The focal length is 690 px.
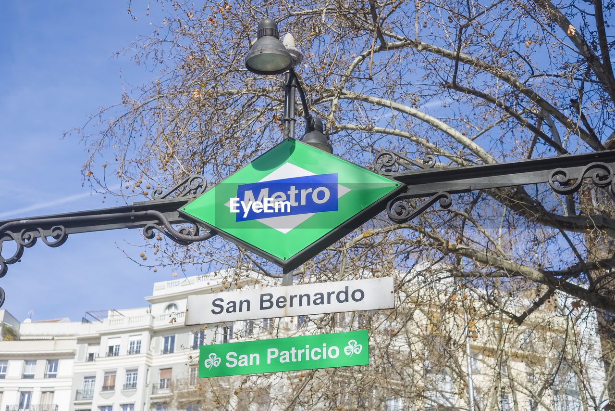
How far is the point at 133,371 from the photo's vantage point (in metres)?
51.2

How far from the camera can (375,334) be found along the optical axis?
35.3ft

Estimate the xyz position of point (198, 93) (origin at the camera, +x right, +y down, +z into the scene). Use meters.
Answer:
(-1.62, -1.66, 10.18)

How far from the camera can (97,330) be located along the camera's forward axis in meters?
54.1

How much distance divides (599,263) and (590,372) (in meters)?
17.0

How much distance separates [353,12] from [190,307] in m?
7.23

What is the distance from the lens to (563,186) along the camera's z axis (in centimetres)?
395

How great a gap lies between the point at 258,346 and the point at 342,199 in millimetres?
1034

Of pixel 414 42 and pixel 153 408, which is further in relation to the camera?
pixel 153 408

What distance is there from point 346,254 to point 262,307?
5.40 meters

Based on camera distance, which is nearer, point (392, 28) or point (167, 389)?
point (392, 28)

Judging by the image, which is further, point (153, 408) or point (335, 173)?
point (153, 408)

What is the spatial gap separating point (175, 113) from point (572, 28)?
6053mm

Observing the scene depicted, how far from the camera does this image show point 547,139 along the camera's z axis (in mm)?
10227

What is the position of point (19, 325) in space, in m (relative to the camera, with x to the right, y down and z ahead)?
(-27.70, 11.55, 66.00)

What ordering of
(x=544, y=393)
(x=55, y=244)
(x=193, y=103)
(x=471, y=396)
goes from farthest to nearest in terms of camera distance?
(x=471, y=396) > (x=544, y=393) > (x=193, y=103) > (x=55, y=244)

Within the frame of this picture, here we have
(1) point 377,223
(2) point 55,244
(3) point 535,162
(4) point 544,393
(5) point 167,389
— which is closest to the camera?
(3) point 535,162

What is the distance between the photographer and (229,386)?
25125 millimetres

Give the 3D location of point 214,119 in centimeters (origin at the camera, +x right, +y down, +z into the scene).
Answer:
(-141, -129, 1033)

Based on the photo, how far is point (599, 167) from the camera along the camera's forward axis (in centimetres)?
391

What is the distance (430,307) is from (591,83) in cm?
406

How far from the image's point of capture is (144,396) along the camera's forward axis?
50.3 meters

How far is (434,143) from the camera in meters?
11.5
